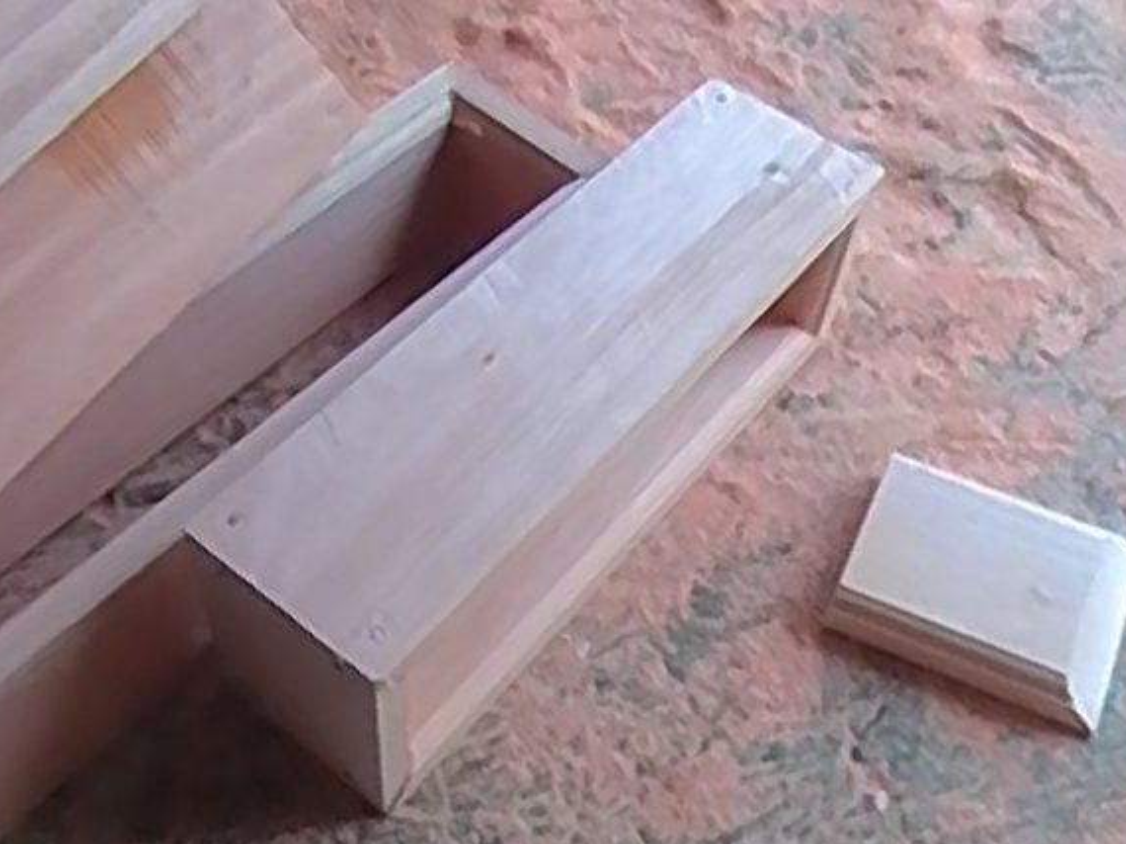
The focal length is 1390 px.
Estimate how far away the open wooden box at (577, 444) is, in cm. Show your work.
Endpoints: (802, 124), (261, 708)
Real span ≈ 40.8 cm
Span in the image = √((802 − 261)² + (708 − 124)²) = 796 px
Depth = focal length × real span ÷ span in the image = 1390 × 40.8 ÷ 796 = 71.2 cm
